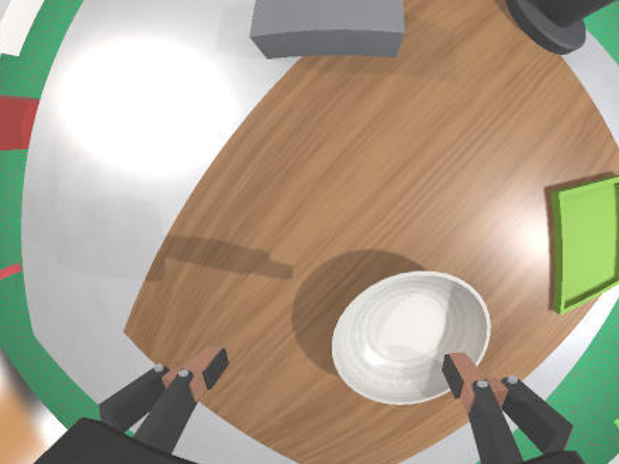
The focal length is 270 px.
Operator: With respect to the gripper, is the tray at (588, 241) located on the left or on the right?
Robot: right
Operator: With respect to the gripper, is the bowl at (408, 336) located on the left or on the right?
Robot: right
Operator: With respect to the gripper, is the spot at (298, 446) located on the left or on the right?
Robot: left
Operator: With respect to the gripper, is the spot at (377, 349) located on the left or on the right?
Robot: right
